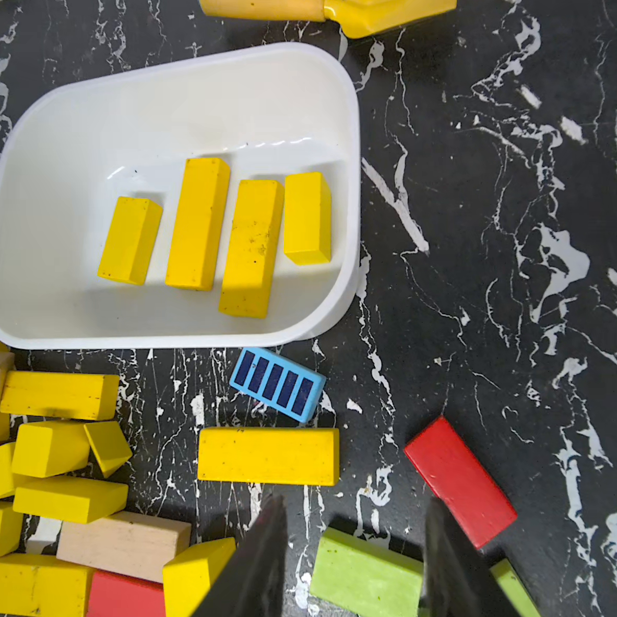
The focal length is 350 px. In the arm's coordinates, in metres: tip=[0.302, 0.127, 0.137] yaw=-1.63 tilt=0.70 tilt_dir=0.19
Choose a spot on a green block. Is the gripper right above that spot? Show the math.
Green block: at (369, 580)
Where the gripper would land: (401, 448)
Gap right in the image ≈ -0.017 m
Gap up in the image ≈ -0.063 m
Image right, in the arm's axes = (cos(yaw), sin(yaw)) = (cos(-1.63), sin(-1.63)) = (-0.059, -0.998)
Image up, in the arm's axes = (-sin(yaw), cos(yaw)) = (0.998, -0.059)
Move = gap right × image right + gap up × image up = -0.017 × (-0.059, -0.998) + (-0.063) × (0.998, -0.059) = (-0.062, 0.021) m
Goal = tip + move = (0.302, 0.127) + (-0.062, 0.021) = (0.240, 0.148) m
Length of the move = √((-0.062)² + 0.021²) = 0.065 m
Lined up (within 0.02 m)? 0.065 ≥ 0.02, so no
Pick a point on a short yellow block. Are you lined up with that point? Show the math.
Short yellow block: at (258, 453)
Where the gripper would land: (401, 448)
Gap right in the image ≈ -0.087 m
Gap up in the image ≈ -0.003 m
Image right, in the arm's axes = (cos(yaw), sin(yaw)) = (cos(-1.63), sin(-1.63)) = (-0.059, -0.998)
Image up, in the arm's axes = (-sin(yaw), cos(yaw)) = (0.998, -0.059)
Move = gap right × image right + gap up × image up = -0.087 × (-0.059, -0.998) + (-0.003) × (0.998, -0.059) = (0.002, 0.087) m
Goal = tip + move = (0.302, 0.127) + (0.002, 0.087) = (0.304, 0.214) m
Length of the move = √(0.002² + 0.087²) = 0.087 m
Lined up (within 0.02 m)? 0.087 ≥ 0.02, so no
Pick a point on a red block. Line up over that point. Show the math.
Red block: at (460, 482)
Where the gripper would land: (401, 448)
Gap right in the image ≈ 0.034 m
Gap up in the image ≈ -0.014 m
Image right, in the arm's axes = (cos(yaw), sin(yaw)) = (cos(-1.63), sin(-1.63)) = (-0.059, -0.998)
Image up, in the arm's axes = (-sin(yaw), cos(yaw)) = (0.998, -0.059)
Move = gap right × image right + gap up × image up = 0.034 × (-0.059, -0.998) + (-0.014) × (0.998, -0.059) = (-0.016, -0.033) m
Goal = tip + move = (0.302, 0.127) + (-0.016, -0.033) = (0.286, 0.094) m
Length of the move = √((-0.016)² + (-0.033)²) = 0.037 m
Lined up already (within 0.02 m)? 0.037 ≥ 0.02, so no
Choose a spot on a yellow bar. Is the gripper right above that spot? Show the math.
Yellow bar: at (206, 173)
Where the gripper would land: (401, 448)
Gap right in the image ≈ -0.135 m
Gap up in the image ≈ 0.176 m
Image right, in the arm's axes = (cos(yaw), sin(yaw)) = (cos(-1.63), sin(-1.63)) = (-0.059, -0.998)
Image up, in the arm's axes = (-sin(yaw), cos(yaw)) = (0.998, -0.059)
Move = gap right × image right + gap up × image up = -0.135 × (-0.059, -0.998) + 0.176 × (0.998, -0.059) = (0.184, 0.124) m
Goal = tip + move = (0.302, 0.127) + (0.184, 0.124) = (0.486, 0.251) m
Length of the move = √(0.184² + 0.124²) = 0.222 m
Lined up (within 0.02 m)? 0.222 ≥ 0.02, so no
